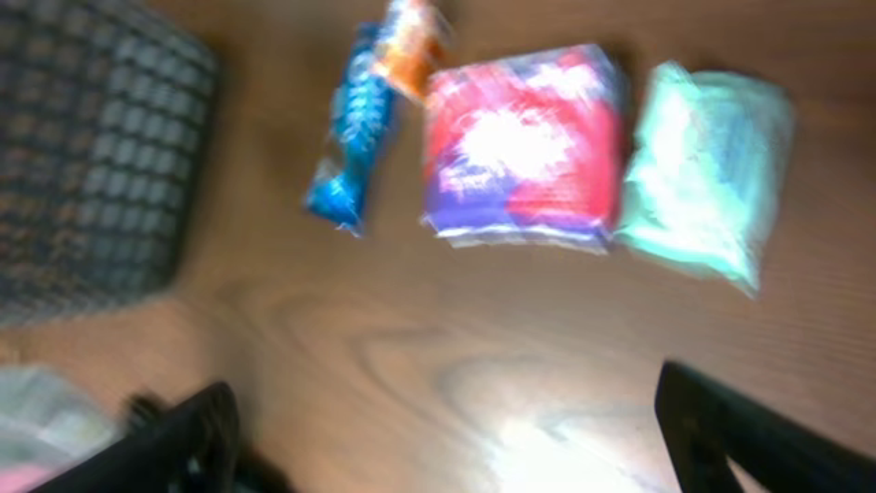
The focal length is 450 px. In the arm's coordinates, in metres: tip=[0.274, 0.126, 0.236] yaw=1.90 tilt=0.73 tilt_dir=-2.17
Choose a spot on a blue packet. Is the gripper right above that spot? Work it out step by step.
Blue packet: pixel (363, 104)
Going straight down, the gripper lands at: (602, 338)
Offset right in the picture: about -0.194 m
Offset up in the picture: about 0.205 m
Picture right, in the arm's axes = (cos(yaw), sin(yaw)) = (cos(1.90), sin(1.90)) = (-0.323, 0.946)
Picture up, in the arm's axes = (-sin(yaw), cos(yaw)) = (-0.946, -0.323)
Move = offset right * picture right + offset up * picture up = -0.194 * (-0.323, 0.946) + 0.205 * (-0.946, -0.323) = (-0.131, -0.250) m
Goal = tip + move = (0.274, 0.126) + (-0.131, -0.250) = (0.143, -0.124) m
Distance to move = sqrt((-0.131)^2 + (-0.250)^2) = 0.282 m
Lined up (within 0.02 m)? 0.282 >= 0.02, so no
